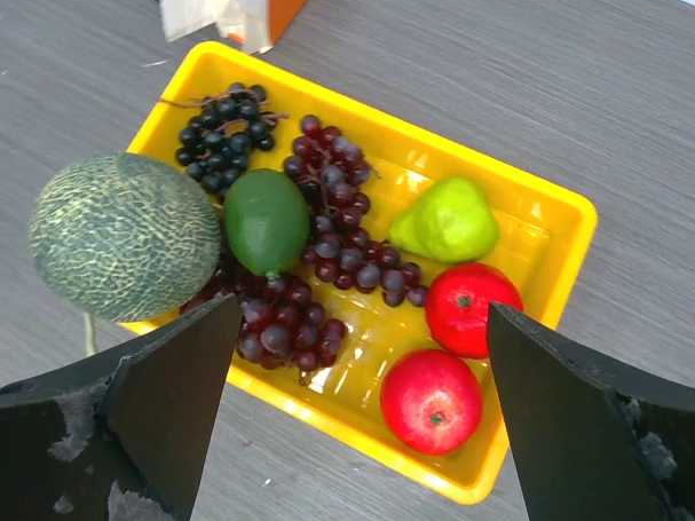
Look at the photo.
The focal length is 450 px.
Would turning the camera left swing it toward or away from the melon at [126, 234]?
=> toward
Tapping the melon on its left edge sends it which way, away from the centre or toward the centre of the image?
=> toward the centre
